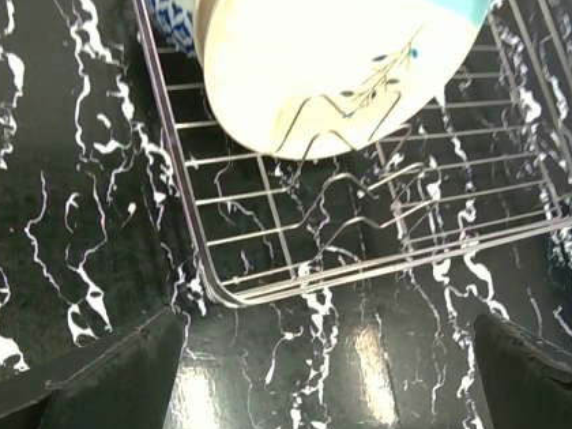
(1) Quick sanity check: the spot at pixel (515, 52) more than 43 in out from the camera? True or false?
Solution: False
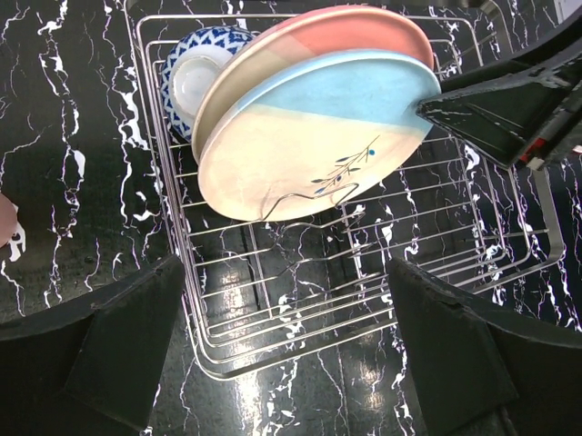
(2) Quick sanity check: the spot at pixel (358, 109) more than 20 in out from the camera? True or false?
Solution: False
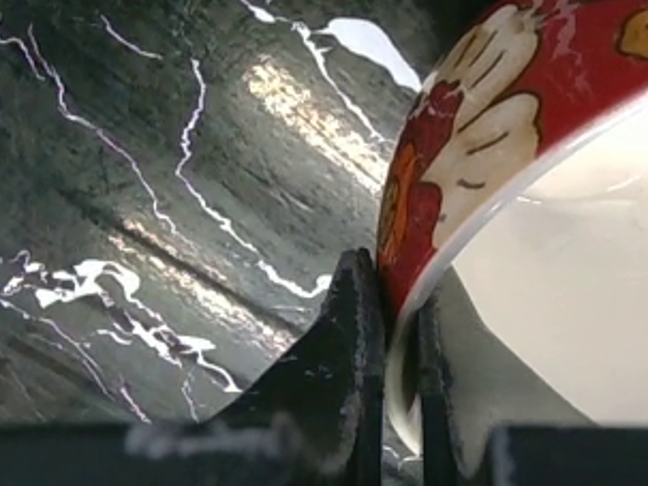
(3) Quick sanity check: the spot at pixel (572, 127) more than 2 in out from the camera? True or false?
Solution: True
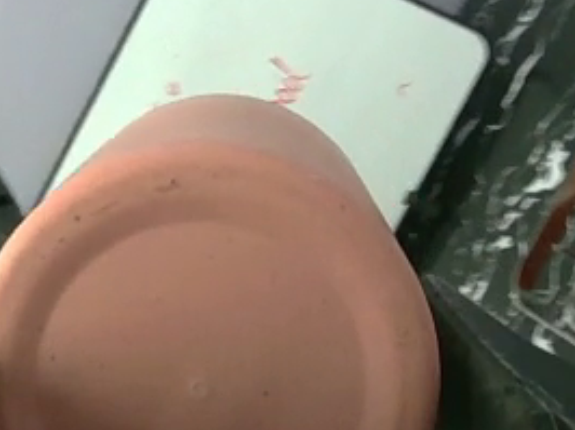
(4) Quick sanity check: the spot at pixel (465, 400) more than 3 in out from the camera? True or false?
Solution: True
